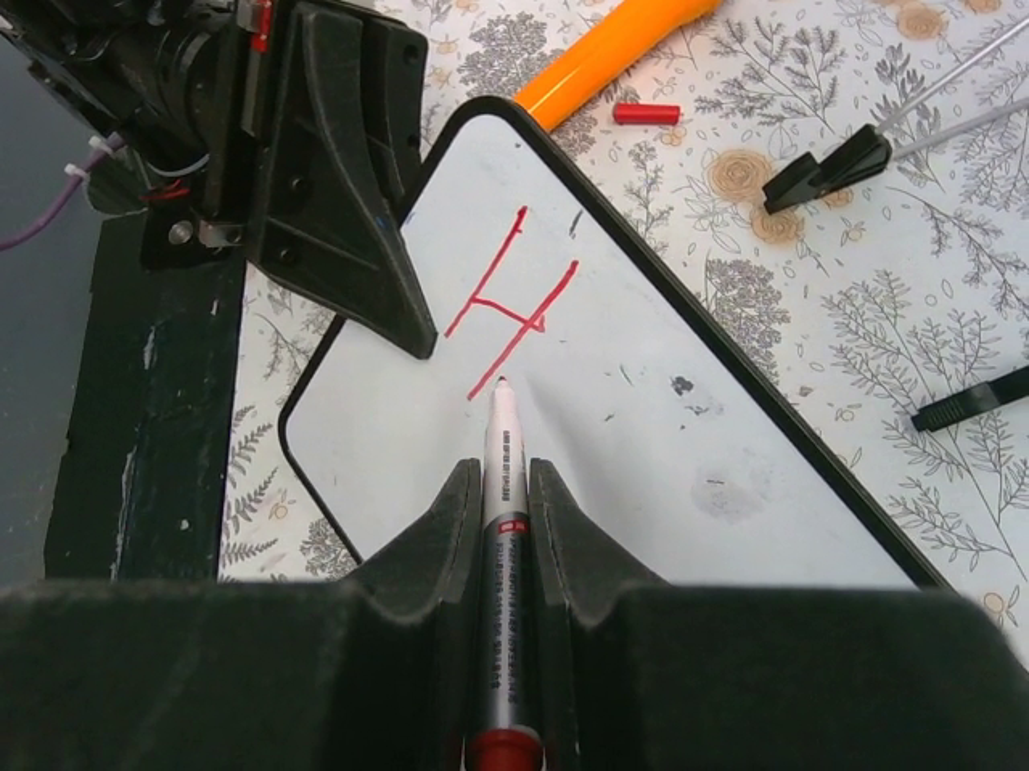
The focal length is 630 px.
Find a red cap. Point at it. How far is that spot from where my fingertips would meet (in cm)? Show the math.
Where the fingertips would meet: at (509, 474), depth ≈ 14.9 cm
Red cap: at (648, 113), depth ≈ 40.9 cm
Ahead = object depth − fingertip depth = 40.9 − 14.9 = 26.0 cm
Right of the fingertips ≈ 8.8 cm
Down from the fingertips ≈ -20.1 cm
Total distance = √(ahead² + right² + down²) = √(26.0² + 8.8² + (-20.1)²) = 34.0 cm
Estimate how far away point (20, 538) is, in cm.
40.0
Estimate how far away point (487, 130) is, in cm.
20.2
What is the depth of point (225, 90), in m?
0.223
